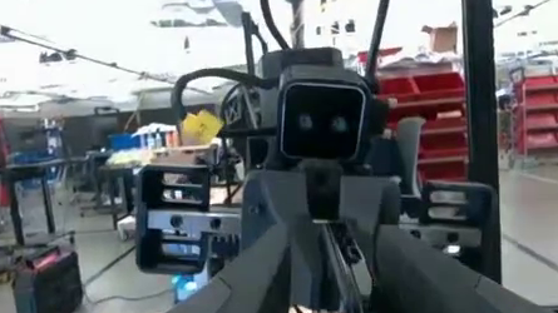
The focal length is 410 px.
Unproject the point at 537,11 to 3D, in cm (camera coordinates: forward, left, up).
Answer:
(472.0, -308.6, 173.2)

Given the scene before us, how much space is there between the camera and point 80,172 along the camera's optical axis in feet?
16.443

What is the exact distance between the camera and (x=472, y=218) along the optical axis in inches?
8.28

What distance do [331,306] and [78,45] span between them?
218.13 inches

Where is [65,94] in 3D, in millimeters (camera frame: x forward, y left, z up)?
(4984, 2535, 736)

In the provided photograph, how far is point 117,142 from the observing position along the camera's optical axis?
5125 millimetres

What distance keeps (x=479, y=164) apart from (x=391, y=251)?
58.2 cm

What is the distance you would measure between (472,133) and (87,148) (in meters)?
5.149

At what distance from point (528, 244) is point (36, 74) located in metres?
5.395

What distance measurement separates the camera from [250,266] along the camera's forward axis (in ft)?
0.254

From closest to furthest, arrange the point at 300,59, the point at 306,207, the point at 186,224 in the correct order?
1. the point at 306,207
2. the point at 186,224
3. the point at 300,59

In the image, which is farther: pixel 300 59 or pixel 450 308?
pixel 300 59

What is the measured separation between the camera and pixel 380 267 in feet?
0.329

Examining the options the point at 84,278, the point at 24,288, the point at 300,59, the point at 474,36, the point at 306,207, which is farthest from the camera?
the point at 84,278

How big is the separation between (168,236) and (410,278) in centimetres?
15.4

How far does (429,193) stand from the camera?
0.212 m

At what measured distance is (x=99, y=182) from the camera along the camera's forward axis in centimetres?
506.7

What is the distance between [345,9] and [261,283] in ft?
16.987

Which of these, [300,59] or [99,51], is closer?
[300,59]

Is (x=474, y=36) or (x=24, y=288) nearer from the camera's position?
(x=474, y=36)

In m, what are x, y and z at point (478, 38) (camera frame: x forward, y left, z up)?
(0.581, -0.291, 0.173)

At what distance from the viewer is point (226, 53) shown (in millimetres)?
5039

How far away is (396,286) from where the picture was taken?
88 mm
